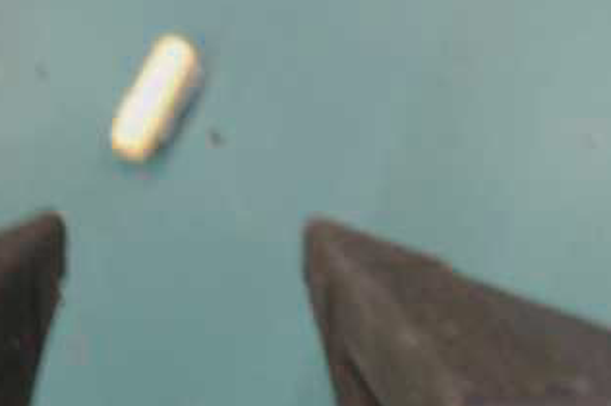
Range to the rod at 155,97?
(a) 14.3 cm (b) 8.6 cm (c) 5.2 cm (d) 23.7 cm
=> (d) 23.7 cm
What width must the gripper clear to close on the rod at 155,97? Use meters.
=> 0.013 m.
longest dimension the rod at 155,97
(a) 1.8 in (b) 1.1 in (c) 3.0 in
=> (b) 1.1 in
